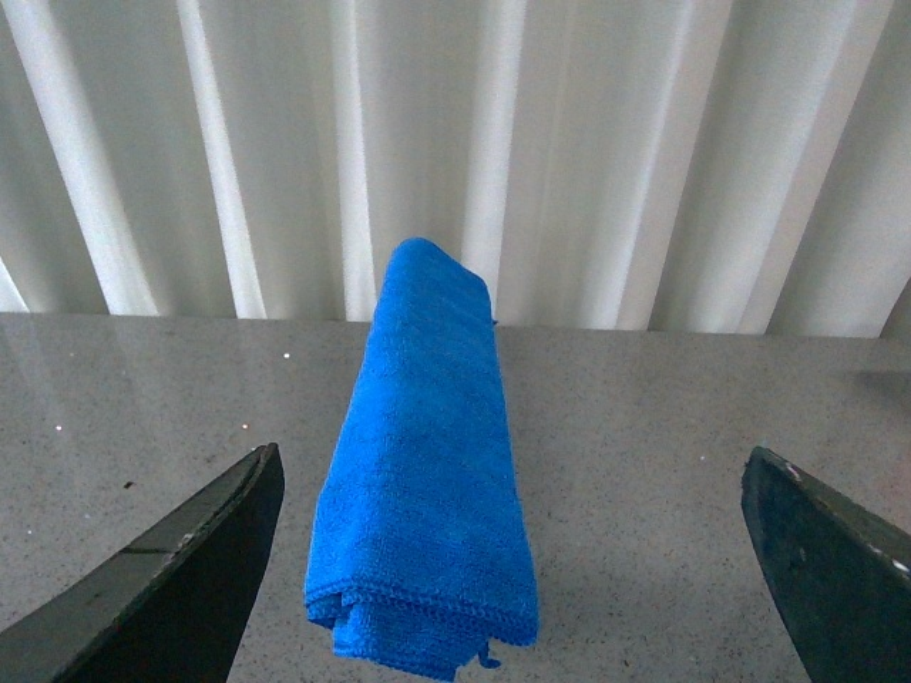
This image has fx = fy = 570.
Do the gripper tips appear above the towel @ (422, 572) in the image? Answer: yes
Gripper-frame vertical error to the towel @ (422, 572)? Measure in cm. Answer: down: 13.3cm
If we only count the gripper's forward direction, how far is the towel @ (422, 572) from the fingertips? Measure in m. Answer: 0.084m
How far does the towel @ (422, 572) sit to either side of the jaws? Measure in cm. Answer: left: 2.3cm
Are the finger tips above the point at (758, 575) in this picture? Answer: yes
